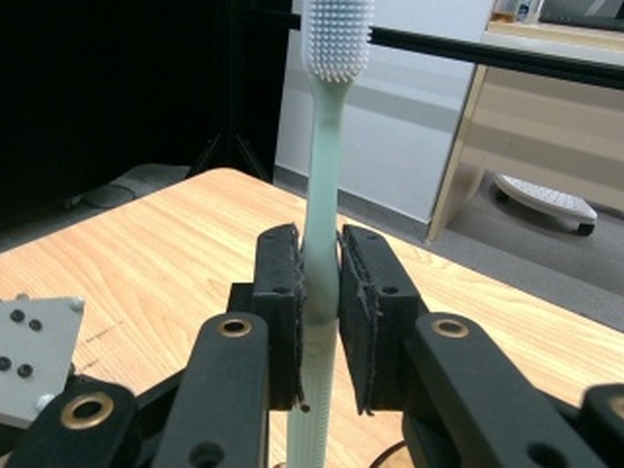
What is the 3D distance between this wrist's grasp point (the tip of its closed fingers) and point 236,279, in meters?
0.27

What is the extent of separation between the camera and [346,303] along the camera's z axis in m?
0.09

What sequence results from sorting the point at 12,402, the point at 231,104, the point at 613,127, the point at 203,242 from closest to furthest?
the point at 12,402 → the point at 203,242 → the point at 613,127 → the point at 231,104

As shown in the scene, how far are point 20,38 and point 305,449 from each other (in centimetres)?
145.4

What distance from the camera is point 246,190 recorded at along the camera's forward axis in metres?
0.53

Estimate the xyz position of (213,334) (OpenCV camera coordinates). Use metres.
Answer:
(-0.016, 0.016, 0.068)

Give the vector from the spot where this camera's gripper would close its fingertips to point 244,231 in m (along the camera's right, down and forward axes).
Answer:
(-0.072, -0.010, 0.332)

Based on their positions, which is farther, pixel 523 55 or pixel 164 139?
pixel 164 139

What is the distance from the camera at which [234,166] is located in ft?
5.32

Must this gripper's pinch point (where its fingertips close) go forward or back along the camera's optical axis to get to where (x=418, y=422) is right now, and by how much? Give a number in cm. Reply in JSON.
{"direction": "back", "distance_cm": 4.0}

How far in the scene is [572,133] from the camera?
1.29 m

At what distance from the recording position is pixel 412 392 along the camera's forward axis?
0.244 feet

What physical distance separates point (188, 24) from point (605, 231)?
6.351 feet

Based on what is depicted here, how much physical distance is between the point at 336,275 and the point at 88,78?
5.077ft

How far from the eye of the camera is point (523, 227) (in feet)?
6.14

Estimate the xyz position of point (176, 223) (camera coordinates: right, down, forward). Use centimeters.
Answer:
(-14.4, -1.1, 44.2)

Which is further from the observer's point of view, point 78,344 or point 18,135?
point 18,135

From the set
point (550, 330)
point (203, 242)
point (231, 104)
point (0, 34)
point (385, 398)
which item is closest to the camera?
point (385, 398)

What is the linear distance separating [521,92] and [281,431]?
4.469 feet

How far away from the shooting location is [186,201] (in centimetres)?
48.5

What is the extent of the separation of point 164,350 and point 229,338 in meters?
0.26

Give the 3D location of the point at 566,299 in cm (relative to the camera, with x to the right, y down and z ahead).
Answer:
(84.2, 21.7, 146.5)

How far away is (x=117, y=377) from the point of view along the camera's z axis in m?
0.27

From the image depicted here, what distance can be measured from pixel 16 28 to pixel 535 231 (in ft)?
6.53

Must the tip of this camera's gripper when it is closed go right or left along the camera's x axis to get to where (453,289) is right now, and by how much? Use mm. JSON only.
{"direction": "right", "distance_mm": 129}

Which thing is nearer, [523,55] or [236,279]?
[236,279]

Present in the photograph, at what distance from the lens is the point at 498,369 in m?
0.06
